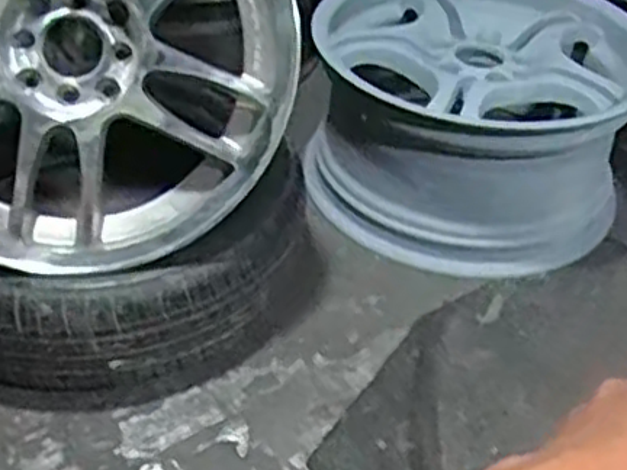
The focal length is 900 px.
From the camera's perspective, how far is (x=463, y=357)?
1.071 m

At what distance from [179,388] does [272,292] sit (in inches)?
5.98

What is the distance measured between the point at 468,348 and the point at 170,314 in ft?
1.198

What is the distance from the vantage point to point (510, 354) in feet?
3.538

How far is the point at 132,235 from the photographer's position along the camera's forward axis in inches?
37.48

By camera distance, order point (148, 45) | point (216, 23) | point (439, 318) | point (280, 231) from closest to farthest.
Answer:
point (148, 45) < point (280, 231) < point (439, 318) < point (216, 23)

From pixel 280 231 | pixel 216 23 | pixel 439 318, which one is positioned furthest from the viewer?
pixel 216 23

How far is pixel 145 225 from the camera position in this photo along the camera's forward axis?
955 mm

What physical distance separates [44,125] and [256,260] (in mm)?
270

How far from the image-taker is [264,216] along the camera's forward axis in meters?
0.992

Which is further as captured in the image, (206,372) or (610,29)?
(610,29)

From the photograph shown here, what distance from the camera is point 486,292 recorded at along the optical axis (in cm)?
116.9

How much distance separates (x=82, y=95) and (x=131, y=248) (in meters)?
0.176

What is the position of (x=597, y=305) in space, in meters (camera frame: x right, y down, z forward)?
(0.353, 0.088, 1.133)

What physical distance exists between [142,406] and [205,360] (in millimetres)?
86

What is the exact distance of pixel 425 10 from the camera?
1.334 m

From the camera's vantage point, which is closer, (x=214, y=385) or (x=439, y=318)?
(x=214, y=385)

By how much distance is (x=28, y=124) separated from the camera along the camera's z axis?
87.1cm

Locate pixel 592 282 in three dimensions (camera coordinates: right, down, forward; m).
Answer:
(0.361, 0.061, 1.175)

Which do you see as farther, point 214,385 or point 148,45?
point 214,385

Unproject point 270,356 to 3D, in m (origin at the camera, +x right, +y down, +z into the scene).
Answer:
(-0.050, 0.141, 1.045)

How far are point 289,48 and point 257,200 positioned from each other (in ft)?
0.553

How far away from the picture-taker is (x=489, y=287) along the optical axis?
1.177 m
